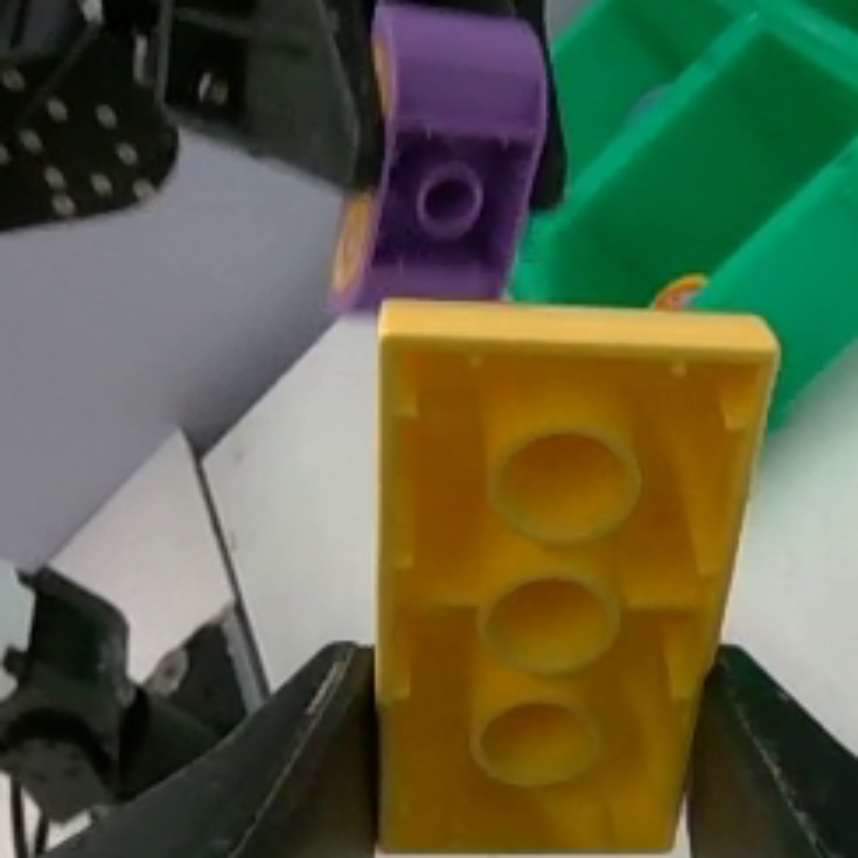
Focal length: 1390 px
The width across the yellow brick located at [569, 450] works out to 30 mm.
Measured from the camera, the yellow brick located at [569, 450] is 114 mm away.
